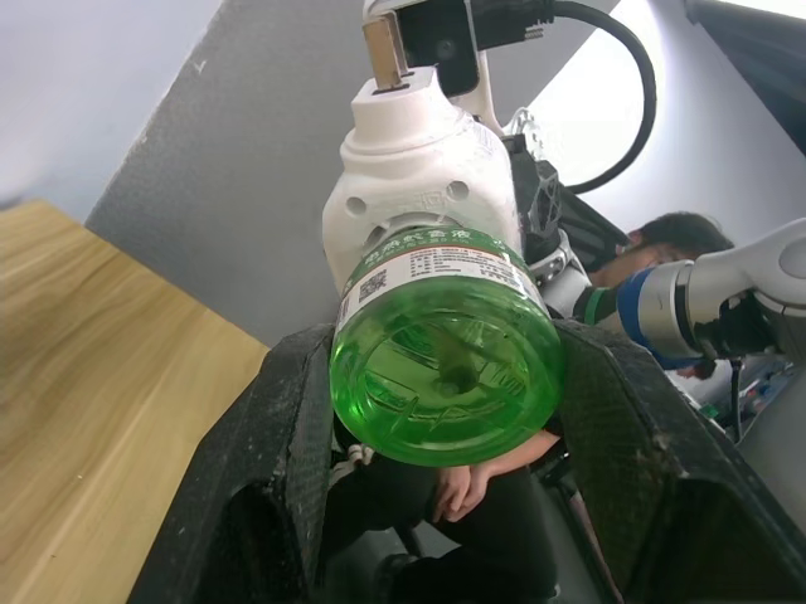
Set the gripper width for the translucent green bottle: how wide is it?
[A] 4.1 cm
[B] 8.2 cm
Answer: [A]
